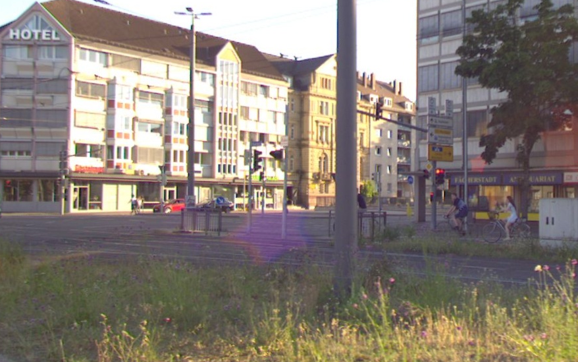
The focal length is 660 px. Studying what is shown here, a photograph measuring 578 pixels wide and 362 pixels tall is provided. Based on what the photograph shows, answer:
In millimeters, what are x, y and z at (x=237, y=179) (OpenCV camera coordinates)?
(-5888, -140, 80640)

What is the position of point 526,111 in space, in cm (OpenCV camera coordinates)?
(1136, -324, 3023)

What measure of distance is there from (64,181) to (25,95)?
12.4m

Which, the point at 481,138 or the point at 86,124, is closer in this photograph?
the point at 481,138

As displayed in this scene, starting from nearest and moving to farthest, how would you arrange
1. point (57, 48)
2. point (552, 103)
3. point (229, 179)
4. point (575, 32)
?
1. point (575, 32)
2. point (552, 103)
3. point (57, 48)
4. point (229, 179)

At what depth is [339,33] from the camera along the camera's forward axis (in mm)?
7857

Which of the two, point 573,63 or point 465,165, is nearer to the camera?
point 573,63

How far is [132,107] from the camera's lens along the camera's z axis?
7144 cm

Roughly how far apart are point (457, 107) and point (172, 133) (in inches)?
1663

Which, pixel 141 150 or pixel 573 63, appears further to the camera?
pixel 141 150

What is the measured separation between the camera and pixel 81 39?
68499mm

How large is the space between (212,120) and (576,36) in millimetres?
55195

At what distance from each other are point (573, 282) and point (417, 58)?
106 feet

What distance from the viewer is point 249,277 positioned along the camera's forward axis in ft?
37.1

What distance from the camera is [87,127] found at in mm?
67620

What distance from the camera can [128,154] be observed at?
231 ft

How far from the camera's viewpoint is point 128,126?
7053 centimetres

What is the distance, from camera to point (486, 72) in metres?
28.1

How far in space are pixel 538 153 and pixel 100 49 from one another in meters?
48.0

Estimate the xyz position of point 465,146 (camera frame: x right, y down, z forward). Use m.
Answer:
(10.61, -1.98, 38.36)

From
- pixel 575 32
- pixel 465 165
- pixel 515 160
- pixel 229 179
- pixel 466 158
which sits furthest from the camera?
pixel 229 179

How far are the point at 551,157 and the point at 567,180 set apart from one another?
2.69m

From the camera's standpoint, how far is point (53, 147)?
66105 mm
